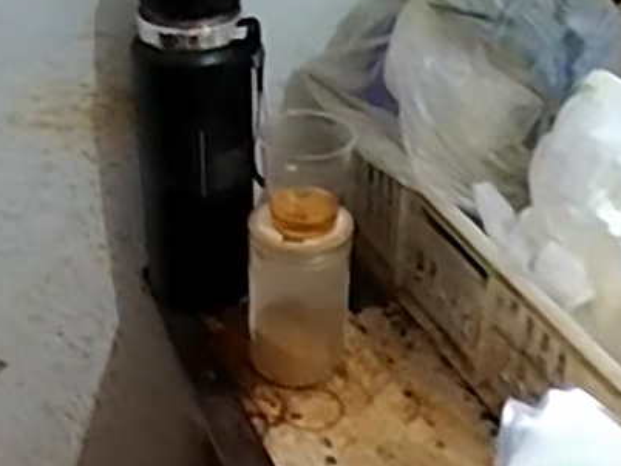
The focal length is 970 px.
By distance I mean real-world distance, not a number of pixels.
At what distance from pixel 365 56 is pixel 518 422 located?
352 mm

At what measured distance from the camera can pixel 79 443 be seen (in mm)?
917

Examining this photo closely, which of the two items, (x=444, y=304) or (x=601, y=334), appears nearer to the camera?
(x=601, y=334)

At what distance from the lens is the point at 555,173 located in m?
0.643

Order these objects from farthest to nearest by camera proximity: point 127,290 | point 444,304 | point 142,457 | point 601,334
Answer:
point 142,457
point 127,290
point 444,304
point 601,334

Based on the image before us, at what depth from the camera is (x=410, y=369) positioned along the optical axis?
0.727m

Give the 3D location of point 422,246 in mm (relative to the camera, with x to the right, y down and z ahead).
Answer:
(84, 10, 737)

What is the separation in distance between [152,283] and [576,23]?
1.263 feet

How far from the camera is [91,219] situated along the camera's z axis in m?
0.759

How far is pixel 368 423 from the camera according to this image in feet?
2.232

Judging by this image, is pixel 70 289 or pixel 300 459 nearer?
pixel 300 459

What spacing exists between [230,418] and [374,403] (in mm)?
104

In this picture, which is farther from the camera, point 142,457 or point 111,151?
point 142,457

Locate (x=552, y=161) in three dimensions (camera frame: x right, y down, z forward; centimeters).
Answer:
(15.9, -4.8, 65.0)

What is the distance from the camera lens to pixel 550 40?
685 millimetres

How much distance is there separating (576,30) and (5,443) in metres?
0.600

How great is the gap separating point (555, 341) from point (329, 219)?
16.3 centimetres

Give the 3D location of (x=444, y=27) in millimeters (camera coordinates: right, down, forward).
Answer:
(93, -144, 684)

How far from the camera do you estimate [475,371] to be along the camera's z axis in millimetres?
693

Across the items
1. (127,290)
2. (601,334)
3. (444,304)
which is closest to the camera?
(601,334)

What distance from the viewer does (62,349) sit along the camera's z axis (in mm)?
837

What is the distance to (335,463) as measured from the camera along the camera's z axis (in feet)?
2.126

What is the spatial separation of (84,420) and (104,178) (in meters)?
0.260
